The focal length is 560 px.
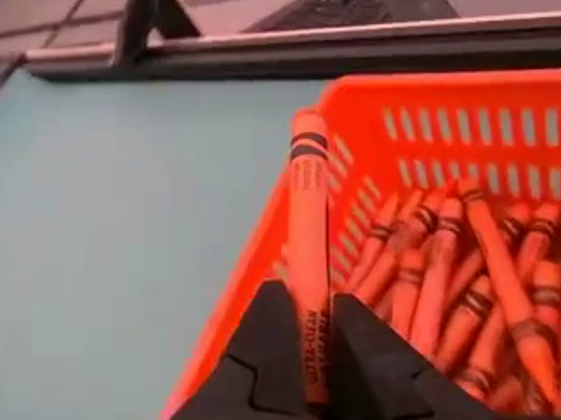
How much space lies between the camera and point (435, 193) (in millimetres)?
228

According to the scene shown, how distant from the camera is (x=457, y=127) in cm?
20.8

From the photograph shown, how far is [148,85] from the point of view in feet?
1.333

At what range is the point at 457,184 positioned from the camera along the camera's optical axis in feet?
0.726

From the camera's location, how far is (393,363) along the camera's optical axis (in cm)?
7.5

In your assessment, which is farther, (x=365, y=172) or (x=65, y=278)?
(x=65, y=278)

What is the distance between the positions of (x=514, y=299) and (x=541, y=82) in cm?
6.9

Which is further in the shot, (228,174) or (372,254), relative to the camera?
(228,174)

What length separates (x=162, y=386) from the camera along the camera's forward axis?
0.797 feet

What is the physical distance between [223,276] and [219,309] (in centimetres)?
7.0

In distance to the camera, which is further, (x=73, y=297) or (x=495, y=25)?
(x=73, y=297)

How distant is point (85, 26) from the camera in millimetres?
2491

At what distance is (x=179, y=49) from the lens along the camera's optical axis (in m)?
0.392

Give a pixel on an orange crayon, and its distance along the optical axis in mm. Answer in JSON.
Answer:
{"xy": [308, 223], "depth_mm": 107}

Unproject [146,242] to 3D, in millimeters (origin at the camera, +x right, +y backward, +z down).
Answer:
(-73, -305, 18)

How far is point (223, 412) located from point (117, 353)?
224 millimetres

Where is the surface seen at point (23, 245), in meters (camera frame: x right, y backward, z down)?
(-0.169, -0.362, 0.024)

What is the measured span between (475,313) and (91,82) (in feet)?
1.218
